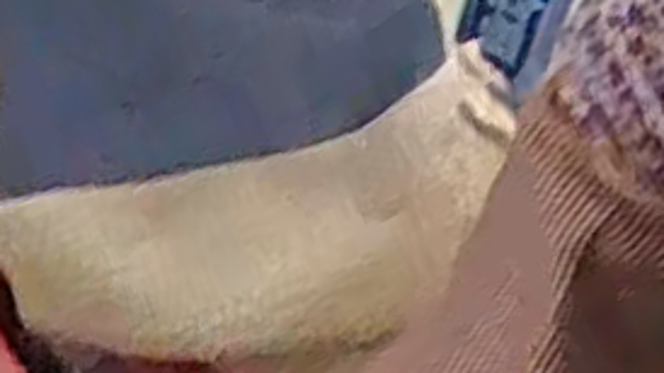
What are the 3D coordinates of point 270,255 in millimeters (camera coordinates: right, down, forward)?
(-25, 28, 552)

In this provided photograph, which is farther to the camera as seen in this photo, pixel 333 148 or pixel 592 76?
pixel 333 148

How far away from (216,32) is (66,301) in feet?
0.452

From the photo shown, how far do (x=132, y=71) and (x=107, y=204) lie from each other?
67 mm

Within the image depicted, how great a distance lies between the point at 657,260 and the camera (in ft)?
1.375

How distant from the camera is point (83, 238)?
540mm

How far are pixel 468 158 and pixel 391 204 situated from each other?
0.036m

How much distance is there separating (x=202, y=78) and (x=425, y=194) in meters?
0.112

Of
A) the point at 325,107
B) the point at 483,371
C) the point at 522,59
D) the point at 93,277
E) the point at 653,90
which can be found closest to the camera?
the point at 653,90

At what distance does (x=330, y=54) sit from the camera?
0.611 m

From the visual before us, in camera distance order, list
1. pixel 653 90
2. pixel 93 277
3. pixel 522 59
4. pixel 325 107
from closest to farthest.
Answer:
pixel 653 90 → pixel 93 277 → pixel 325 107 → pixel 522 59

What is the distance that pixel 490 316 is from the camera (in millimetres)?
464

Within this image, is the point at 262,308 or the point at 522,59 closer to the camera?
the point at 262,308

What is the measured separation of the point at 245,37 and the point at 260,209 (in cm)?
8.8

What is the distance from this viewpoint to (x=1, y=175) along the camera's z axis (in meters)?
0.563

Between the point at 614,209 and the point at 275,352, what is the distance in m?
0.179

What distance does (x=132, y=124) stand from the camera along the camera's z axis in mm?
583

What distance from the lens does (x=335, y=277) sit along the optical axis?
55.0 cm

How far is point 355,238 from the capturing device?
0.553m

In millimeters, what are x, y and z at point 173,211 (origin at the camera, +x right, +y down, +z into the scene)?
(-63, 10, 549)

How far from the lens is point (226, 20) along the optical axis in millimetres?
601

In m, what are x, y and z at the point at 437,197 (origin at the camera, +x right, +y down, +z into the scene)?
(0.042, 0.004, 0.555)
